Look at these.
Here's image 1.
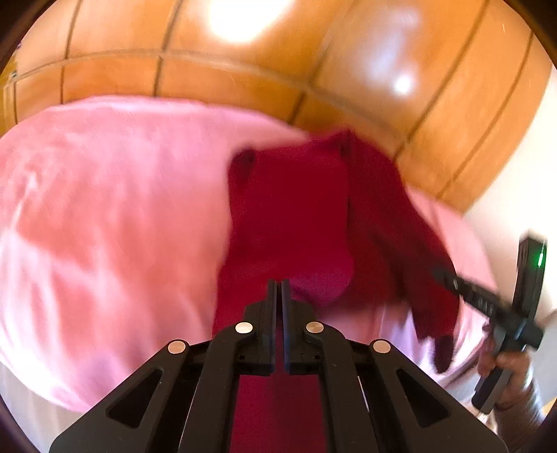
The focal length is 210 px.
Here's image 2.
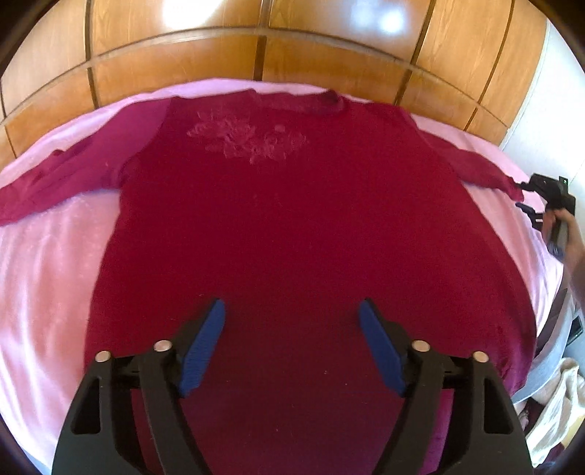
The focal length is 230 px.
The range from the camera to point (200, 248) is 6 inches.
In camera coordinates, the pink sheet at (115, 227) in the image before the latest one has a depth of 7 inches.
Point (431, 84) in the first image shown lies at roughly 17 inches from the camera.
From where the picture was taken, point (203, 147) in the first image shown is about 13 inches away.
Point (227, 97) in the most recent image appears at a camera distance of 10 inches.
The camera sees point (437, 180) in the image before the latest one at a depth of 28 inches.
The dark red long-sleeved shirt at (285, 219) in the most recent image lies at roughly 7 inches from the camera.
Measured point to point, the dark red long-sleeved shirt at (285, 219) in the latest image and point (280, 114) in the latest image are 6 inches apart.
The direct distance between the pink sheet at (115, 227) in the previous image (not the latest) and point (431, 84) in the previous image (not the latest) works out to 33 inches.
